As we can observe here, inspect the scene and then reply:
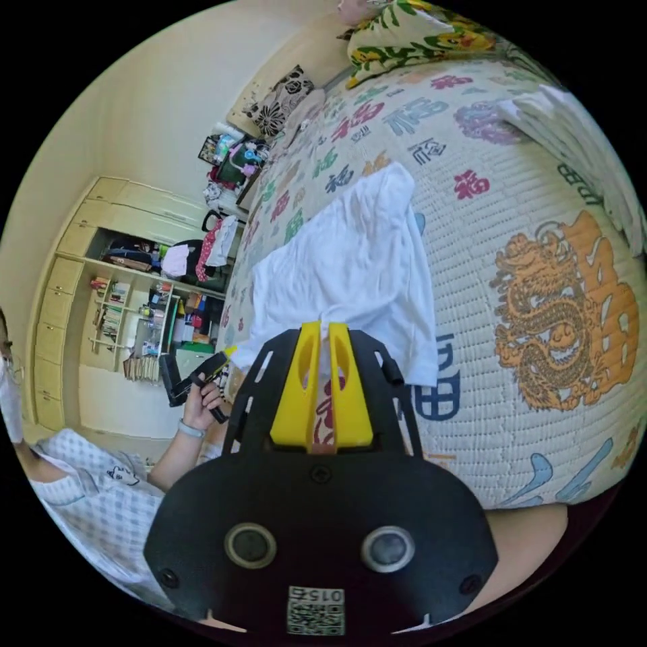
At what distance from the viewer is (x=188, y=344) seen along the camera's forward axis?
7.528 feet

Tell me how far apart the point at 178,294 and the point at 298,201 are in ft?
8.522

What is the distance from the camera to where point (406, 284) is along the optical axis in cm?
20.5

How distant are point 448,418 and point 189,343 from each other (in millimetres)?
3013

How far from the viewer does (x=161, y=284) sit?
6.332 feet

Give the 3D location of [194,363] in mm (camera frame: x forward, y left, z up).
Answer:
(2144, 1747, -470)

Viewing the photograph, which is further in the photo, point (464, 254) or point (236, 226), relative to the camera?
point (236, 226)

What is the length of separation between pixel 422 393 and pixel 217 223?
217.6 cm

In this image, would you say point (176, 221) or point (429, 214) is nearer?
point (429, 214)

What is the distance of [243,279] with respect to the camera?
77.3cm

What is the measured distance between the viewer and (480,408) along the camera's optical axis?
13.4 cm

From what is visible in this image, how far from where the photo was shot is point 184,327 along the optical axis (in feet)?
7.596

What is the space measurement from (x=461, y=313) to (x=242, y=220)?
2591mm

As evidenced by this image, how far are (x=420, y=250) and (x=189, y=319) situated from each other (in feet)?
10.059

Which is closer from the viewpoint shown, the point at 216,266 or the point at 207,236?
the point at 216,266

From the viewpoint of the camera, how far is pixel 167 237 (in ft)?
6.131

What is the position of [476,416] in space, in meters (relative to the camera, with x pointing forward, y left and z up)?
(0.134, -0.144, -0.084)

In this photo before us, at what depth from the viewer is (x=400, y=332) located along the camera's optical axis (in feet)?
0.662

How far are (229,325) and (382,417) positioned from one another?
0.882 m

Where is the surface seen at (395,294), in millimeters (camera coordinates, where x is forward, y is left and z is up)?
(205, -79, 39)

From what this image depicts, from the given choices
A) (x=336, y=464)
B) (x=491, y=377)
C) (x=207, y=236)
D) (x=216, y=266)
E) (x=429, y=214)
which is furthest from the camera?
(x=207, y=236)

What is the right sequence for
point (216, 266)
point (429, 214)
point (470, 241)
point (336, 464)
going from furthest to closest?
point (216, 266)
point (429, 214)
point (470, 241)
point (336, 464)

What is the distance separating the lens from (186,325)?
2337mm
